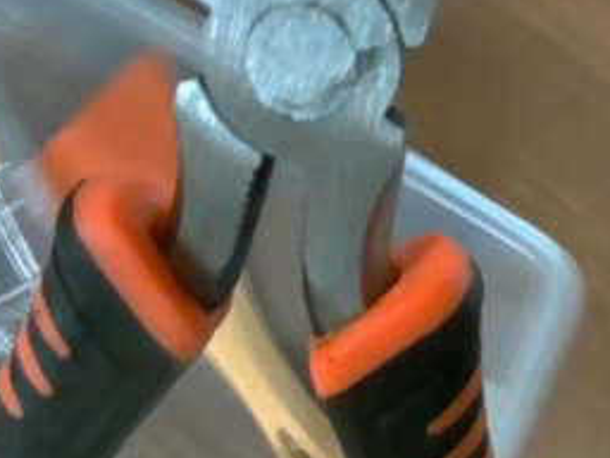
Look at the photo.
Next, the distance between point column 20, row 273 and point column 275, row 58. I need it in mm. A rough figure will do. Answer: The distance is about 312 millimeters.
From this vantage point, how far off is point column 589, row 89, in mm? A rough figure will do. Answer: 370 millimeters, roughly.
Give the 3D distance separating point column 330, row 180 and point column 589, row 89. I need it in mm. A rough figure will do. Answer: roughly 333 millimeters
